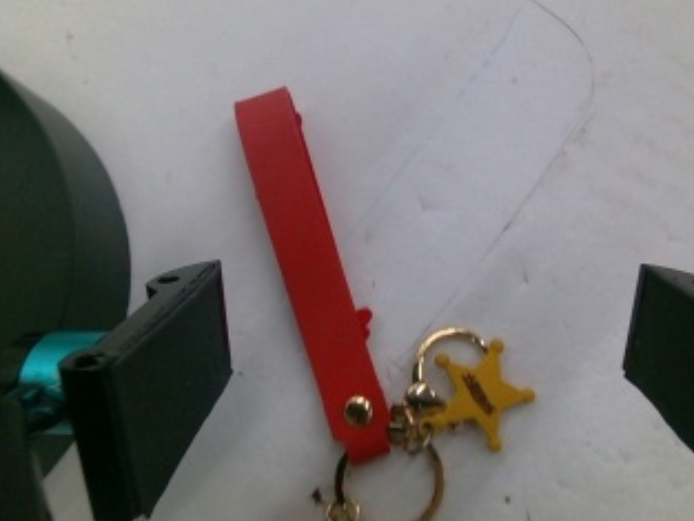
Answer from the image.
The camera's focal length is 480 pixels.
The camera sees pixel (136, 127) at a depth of 15.7 cm.
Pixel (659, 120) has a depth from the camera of 14.9 cm.
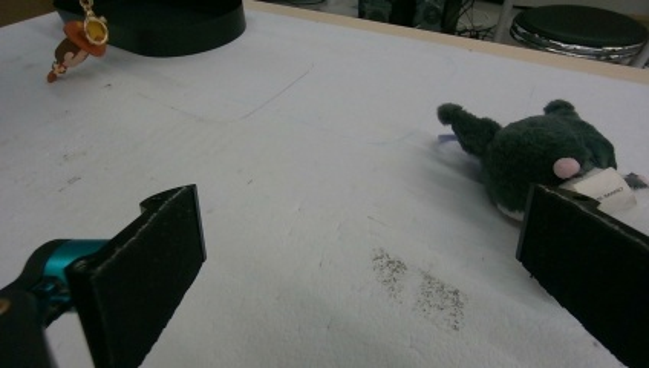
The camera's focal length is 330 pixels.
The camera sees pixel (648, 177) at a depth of 21.7 cm.
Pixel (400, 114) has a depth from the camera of 27.8 cm.
